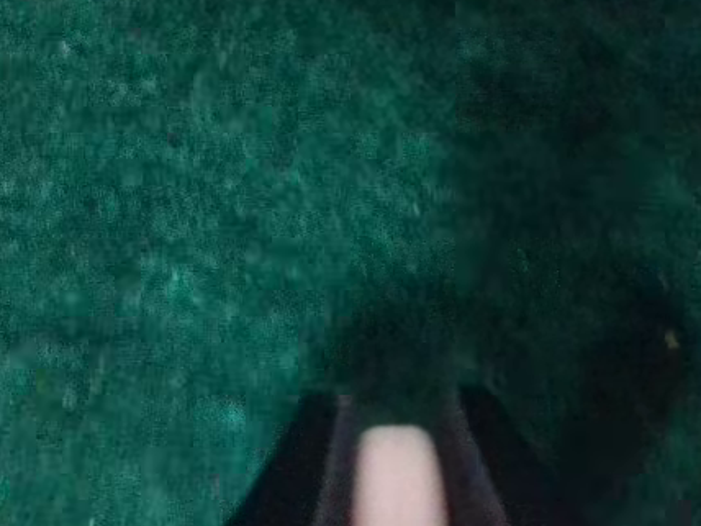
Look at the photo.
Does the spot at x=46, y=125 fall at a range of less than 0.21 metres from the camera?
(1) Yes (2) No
1
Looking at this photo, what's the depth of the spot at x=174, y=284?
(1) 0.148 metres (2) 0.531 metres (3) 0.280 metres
1
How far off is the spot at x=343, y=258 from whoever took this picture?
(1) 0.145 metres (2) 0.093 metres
1
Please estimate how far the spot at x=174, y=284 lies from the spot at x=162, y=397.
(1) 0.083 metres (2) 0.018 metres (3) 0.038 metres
2
